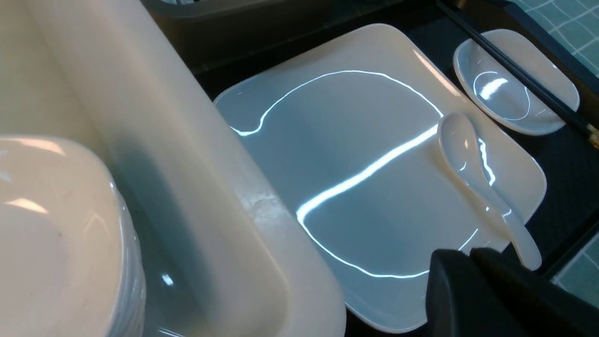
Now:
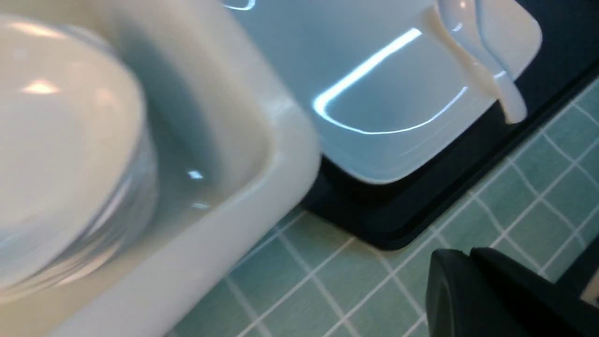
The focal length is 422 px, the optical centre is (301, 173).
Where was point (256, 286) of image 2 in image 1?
out of view
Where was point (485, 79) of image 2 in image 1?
[496, 222]
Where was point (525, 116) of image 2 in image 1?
[539, 263]
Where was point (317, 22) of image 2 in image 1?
[325, 151]
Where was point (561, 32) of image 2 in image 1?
[564, 178]
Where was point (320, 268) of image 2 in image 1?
out of view
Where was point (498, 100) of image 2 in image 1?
[511, 243]
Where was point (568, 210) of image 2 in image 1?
out of view
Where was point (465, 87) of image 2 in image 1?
[476, 229]
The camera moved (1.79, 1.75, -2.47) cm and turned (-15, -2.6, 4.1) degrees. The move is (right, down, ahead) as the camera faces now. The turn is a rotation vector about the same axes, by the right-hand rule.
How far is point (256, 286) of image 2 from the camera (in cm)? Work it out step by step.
Same point in image 1: out of view, so can't triangulate
Depth by eye ≈ 30.3 cm
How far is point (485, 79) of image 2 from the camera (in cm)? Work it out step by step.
Same point in image 1: (496, 222)
Lens distortion: small
Without the rotation = (496, 222) rotated by (15, 2.6, -4.1) degrees = (521, 95)
Disparity in x = 521 - 485 = 36 px
Pixels from centre = 521 - 301 = 220 px
Depth = (focal length · move right - pixels from centre · move ahead) / disparity = (422 · 1.79 - 220 · (-2.47)) / 36 = (755.38 - (-543.4)) / 36 = 1298.78 / 36 = 36.1 cm
